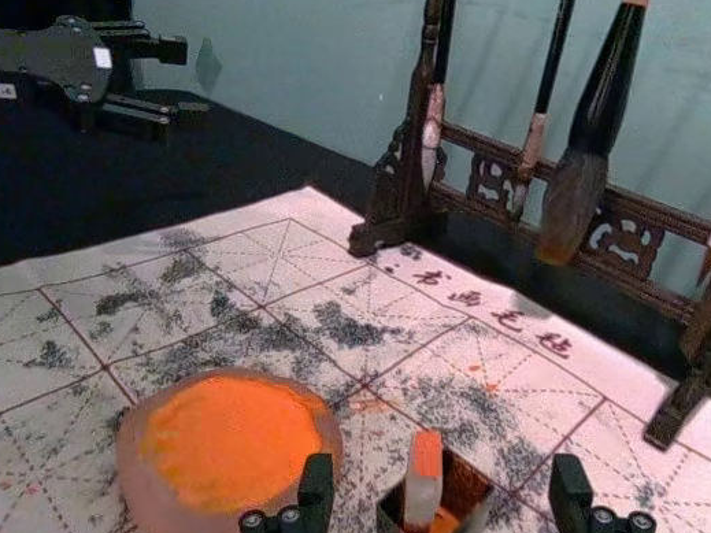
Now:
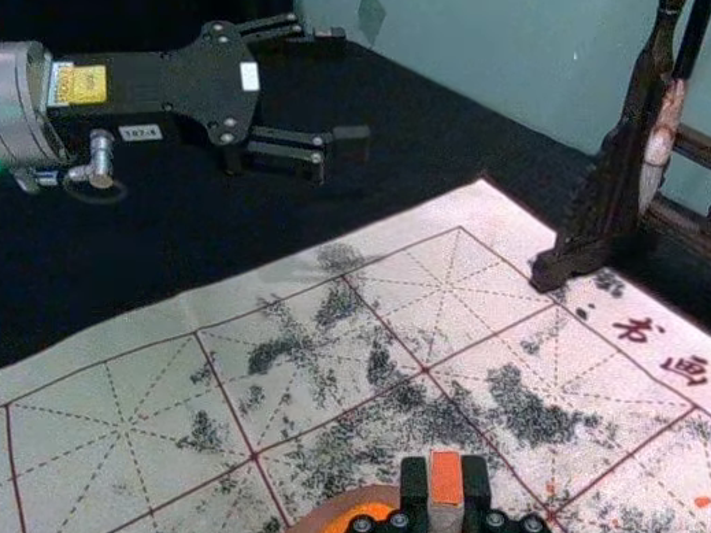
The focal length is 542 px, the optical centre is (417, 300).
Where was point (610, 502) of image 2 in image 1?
[408, 374]
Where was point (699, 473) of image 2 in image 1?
[472, 352]
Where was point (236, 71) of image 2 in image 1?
[90, 52]
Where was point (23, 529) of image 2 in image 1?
out of view
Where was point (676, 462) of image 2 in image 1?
[456, 347]
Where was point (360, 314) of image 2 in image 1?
[203, 274]
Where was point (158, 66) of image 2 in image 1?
[16, 40]
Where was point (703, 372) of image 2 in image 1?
[477, 299]
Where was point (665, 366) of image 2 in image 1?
[450, 297]
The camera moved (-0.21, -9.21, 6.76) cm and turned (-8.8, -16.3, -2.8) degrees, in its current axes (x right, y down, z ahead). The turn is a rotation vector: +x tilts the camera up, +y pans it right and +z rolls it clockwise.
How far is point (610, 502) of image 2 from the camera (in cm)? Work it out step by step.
Match in image 1: (408, 374)
Lens distortion: small
Without the rotation = (408, 374) rotated by (8.8, 16.3, 2.8) degrees = (564, 294)
Parallax in y = 294 - 502 = -208 px
Pixels from centre = 294 - 300 = -6 px
Depth = (focal length * move down - pixels from centre * move ahead) / parallax = (542 * (-9.21) - (-6) * 6.76) / (-208) = (-4991.82 - (-40.56)) / (-208) = -4951.26 / (-208) = 23.8 cm
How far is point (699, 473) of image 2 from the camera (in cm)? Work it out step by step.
Match in image 1: (472, 352)
Lens distortion: small
Without the rotation = (472, 352) rotated by (8.8, 16.3, 2.8) degrees = (636, 276)
Parallax in y = 276 - 473 = -197 px
Pixels from centre = 276 - 300 = -24 px
Depth = (focal length * move down - pixels from centre * move ahead) / parallax = (542 * (-9.21) - (-24) * 6.76) / (-197) = (-4991.82 - (-162.24)) / (-197) = -4829.58 / (-197) = 24.5 cm
